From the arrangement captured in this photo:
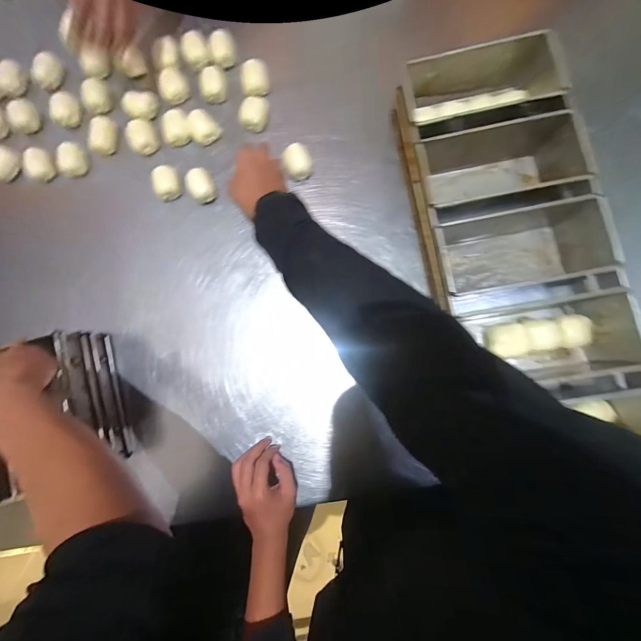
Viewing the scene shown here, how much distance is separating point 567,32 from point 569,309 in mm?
546

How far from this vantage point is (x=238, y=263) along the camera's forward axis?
51.3 centimetres

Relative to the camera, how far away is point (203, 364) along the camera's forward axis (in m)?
0.491

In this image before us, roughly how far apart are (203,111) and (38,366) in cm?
46.2

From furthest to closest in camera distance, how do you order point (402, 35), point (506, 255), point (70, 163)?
point (402, 35) → point (70, 163) → point (506, 255)

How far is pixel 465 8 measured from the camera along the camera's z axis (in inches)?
25.27

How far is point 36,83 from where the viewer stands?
0.530 metres

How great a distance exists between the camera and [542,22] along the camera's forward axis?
58.4 centimetres

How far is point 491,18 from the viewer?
63.1cm

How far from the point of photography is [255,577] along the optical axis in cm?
38.6

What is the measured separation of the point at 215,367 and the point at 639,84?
33.52 inches

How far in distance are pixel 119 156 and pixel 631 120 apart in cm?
88.9

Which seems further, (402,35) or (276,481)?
(402,35)

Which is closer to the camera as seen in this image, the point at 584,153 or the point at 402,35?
the point at 584,153

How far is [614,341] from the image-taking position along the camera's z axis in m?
0.389

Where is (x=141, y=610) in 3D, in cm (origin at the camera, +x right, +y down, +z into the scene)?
(-18.6, 30.2, 30.7)

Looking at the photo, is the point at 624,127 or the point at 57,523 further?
the point at 624,127

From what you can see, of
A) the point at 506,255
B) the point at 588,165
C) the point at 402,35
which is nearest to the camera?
the point at 588,165

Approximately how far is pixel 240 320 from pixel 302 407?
0.579 feet

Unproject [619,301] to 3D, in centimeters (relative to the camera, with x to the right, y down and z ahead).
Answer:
(37.9, -2.4, 37.4)

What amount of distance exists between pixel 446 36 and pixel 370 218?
0.562 m

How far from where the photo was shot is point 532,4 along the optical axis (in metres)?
0.579

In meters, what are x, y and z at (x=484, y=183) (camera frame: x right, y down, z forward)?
(0.273, -0.228, 0.492)
